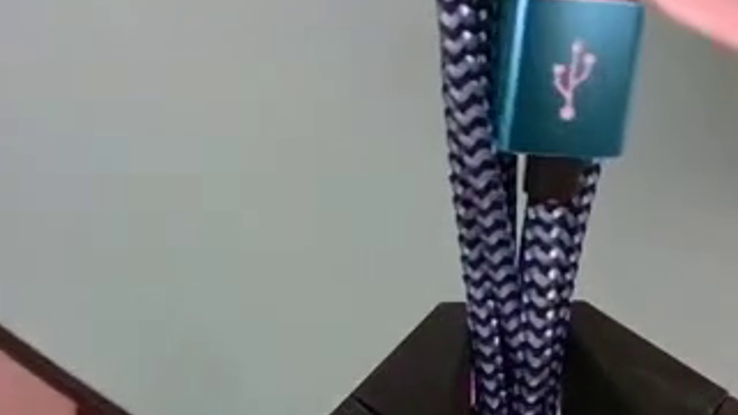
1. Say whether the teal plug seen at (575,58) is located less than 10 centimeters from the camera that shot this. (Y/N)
Y.
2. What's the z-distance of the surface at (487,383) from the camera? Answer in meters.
0.092 meters.
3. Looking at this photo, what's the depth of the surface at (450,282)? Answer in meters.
0.253 meters.
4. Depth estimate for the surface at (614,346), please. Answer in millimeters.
84 millimeters.
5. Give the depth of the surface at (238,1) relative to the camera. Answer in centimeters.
25.9 centimeters.
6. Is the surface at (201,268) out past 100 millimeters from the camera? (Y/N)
Y.
